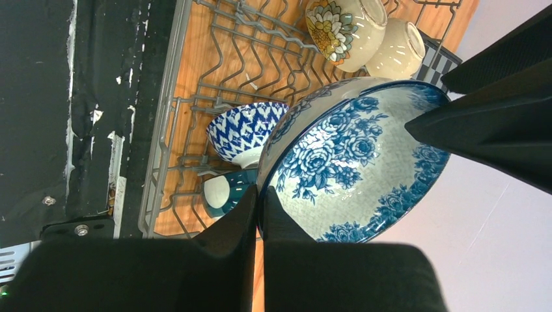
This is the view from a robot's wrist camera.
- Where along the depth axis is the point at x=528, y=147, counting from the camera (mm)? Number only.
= 115
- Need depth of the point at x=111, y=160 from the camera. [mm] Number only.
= 323
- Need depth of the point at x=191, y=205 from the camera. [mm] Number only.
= 417
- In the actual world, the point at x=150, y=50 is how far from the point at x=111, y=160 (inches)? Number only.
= 5.2
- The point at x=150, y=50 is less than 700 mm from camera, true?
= yes
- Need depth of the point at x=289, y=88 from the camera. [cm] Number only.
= 43.6
